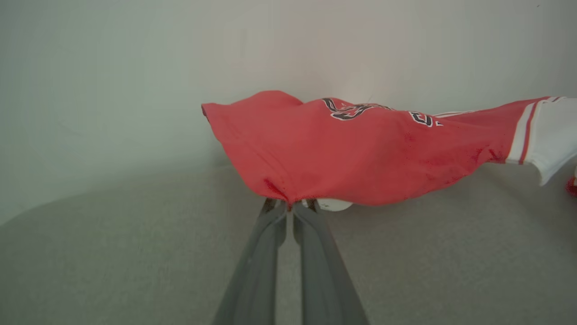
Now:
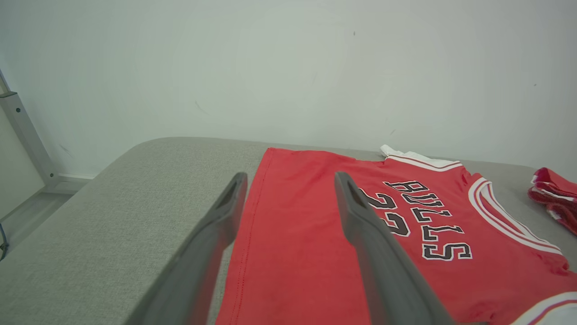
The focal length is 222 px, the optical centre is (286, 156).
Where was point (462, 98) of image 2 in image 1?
[490, 19]
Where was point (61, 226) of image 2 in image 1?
out of view
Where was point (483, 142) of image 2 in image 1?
[500, 75]
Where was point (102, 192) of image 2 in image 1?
out of view
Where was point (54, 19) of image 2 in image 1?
out of view
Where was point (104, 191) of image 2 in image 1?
out of view
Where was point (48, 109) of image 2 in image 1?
out of view
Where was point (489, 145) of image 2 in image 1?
[505, 78]
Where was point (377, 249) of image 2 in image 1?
on the gripper
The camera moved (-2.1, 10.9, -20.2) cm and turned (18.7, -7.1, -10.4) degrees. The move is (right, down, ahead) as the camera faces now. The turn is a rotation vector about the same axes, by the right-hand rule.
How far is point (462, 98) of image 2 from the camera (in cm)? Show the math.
Same point in image 1: (490, 19)
Lens distortion: too large to triangulate
Depth: about 59.5 cm
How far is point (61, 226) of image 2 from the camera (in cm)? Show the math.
Same point in image 1: out of view, so can't triangulate
Depth: about 26.0 cm
